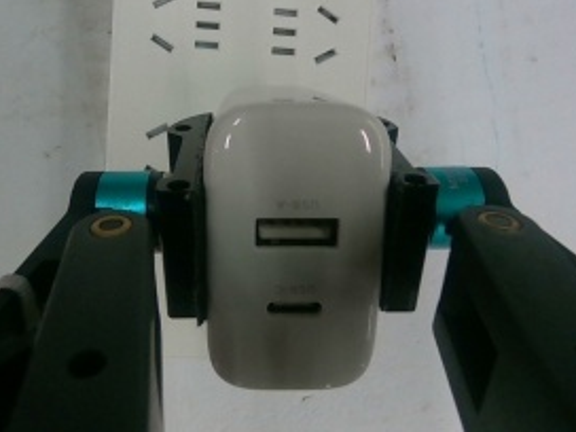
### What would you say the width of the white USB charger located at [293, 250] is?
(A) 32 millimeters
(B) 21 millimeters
A

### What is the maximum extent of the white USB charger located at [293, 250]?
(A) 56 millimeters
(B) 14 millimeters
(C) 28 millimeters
A

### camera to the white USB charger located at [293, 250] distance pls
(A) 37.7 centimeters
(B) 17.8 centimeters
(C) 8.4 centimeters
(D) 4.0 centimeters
C

